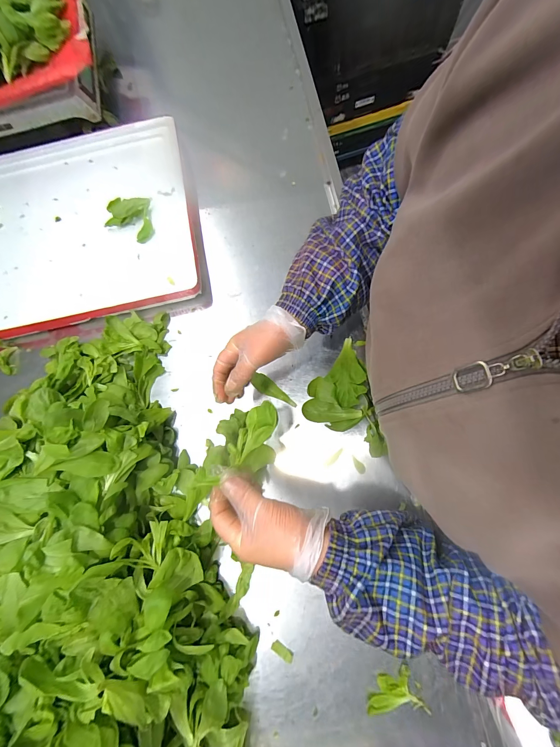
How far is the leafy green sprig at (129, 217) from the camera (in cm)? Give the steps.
Opposite edges: (104, 223), (152, 223)
Real size: about 8.6 cm
Size in the image = 152 - 104 = 48 px
Focal length: about 300 px
Depth = focal length * real size / size in the image = 300 * 8.6 / 48 = 53.8 cm
